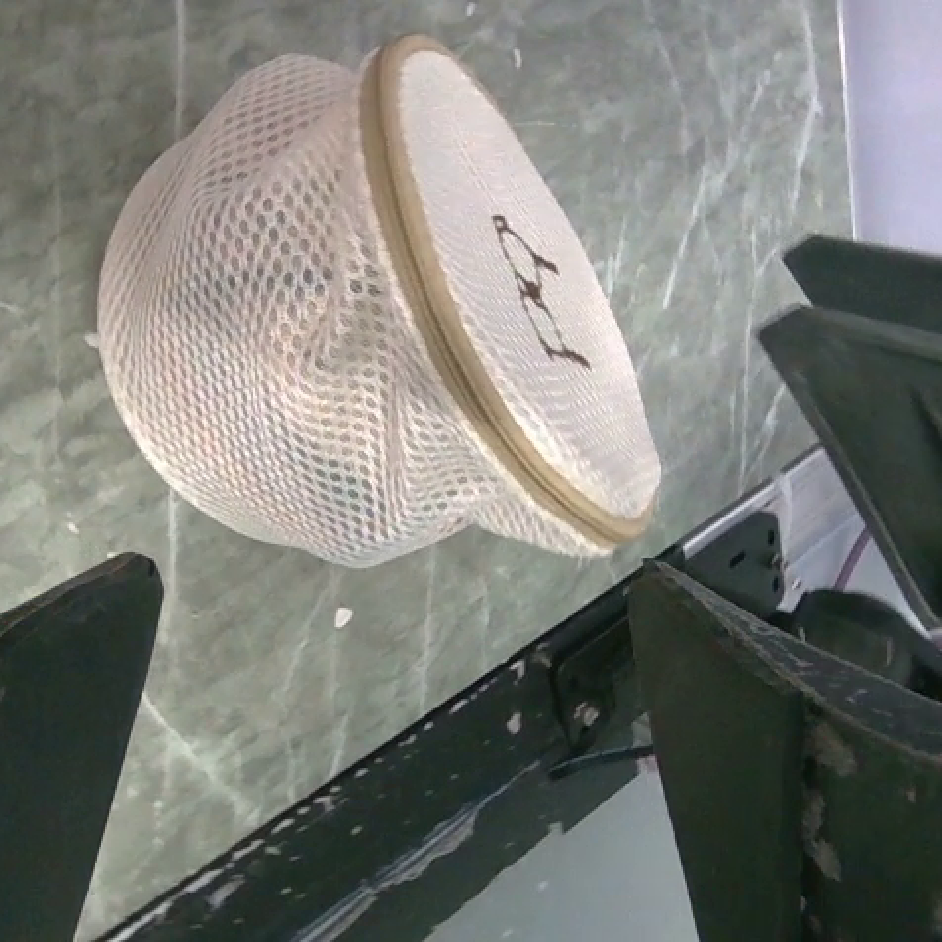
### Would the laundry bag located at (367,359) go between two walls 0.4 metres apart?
yep

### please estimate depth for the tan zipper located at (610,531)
23.8 centimetres

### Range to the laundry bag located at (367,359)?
21.7 centimetres

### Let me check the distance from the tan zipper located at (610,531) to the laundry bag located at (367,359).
8.3 centimetres

